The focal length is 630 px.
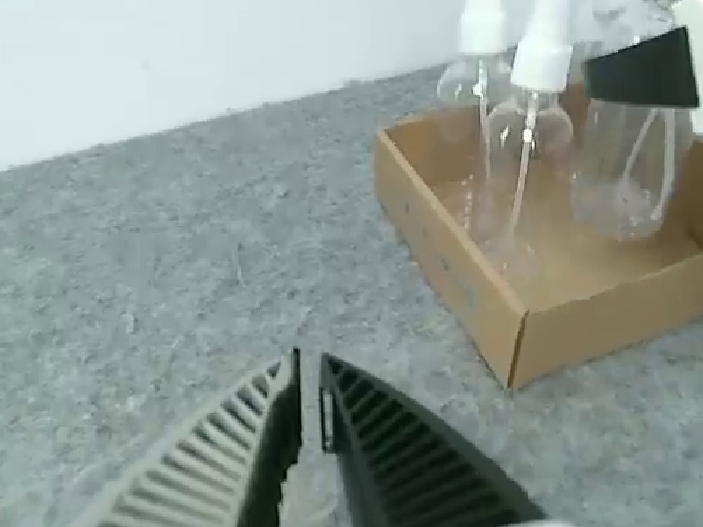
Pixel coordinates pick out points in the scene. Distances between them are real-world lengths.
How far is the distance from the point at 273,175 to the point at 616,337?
0.760 ft

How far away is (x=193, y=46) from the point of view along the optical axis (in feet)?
1.52

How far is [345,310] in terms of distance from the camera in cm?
31.6

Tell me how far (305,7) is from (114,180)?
0.20 metres

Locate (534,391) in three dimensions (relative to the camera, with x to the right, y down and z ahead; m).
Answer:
(0.078, 0.055, 0.268)

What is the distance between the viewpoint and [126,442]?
271 mm

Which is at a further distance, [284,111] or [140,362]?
[284,111]

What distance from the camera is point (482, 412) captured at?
26.4 centimetres

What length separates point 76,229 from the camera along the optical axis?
0.38m

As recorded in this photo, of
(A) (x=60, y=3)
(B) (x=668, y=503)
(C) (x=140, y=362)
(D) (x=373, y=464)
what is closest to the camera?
(D) (x=373, y=464)

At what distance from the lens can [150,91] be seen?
472mm

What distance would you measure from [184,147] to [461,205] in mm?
198

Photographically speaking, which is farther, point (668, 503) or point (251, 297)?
point (251, 297)

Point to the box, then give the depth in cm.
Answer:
(623, 290), 25.9 cm

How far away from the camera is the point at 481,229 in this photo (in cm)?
35.2

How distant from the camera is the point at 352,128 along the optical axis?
44.9 cm

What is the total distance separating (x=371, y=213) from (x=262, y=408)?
270mm

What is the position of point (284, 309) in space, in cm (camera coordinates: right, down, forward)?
(-3.4, 2.3, 32.0)
